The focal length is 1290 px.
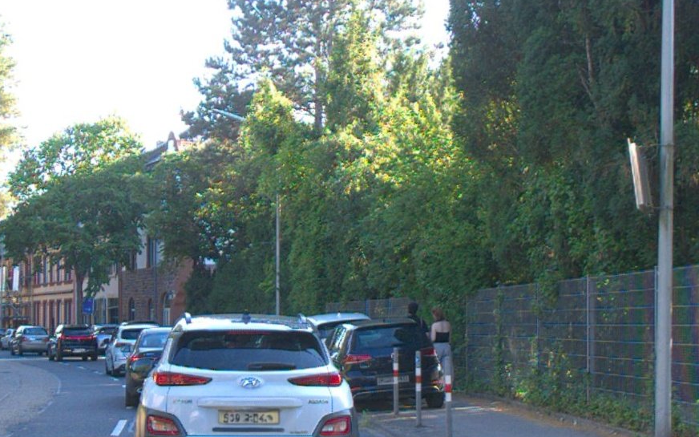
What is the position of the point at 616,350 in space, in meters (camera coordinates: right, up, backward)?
(4.00, -1.90, -19.78)

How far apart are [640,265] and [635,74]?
239 cm

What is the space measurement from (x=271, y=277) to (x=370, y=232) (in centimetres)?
1335

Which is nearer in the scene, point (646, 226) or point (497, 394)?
point (646, 226)

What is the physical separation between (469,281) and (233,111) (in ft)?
85.2

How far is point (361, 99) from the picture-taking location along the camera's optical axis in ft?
131

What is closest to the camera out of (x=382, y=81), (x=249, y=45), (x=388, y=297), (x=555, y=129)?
(x=555, y=129)

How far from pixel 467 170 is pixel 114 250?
50.7 m

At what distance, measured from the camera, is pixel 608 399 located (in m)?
17.0

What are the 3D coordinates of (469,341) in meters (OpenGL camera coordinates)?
(2.30, -2.28, -25.20)

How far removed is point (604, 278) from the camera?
17.5m

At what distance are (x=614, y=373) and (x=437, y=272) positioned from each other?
294 inches

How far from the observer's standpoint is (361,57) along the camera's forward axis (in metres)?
41.1

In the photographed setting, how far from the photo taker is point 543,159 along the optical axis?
2003cm

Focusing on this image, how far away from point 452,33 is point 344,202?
1653cm

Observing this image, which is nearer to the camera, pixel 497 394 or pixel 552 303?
pixel 552 303

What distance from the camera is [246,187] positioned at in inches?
1896

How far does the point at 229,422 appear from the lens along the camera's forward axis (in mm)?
9584

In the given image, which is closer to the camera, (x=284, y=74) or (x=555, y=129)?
(x=555, y=129)

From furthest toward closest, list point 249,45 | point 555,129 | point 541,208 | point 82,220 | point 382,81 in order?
point 82,220 > point 249,45 > point 382,81 > point 541,208 > point 555,129

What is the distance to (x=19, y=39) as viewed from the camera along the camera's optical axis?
4988cm

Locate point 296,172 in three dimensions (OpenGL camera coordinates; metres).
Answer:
(-1.72, 1.37, -41.31)

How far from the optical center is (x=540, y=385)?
20.2 metres
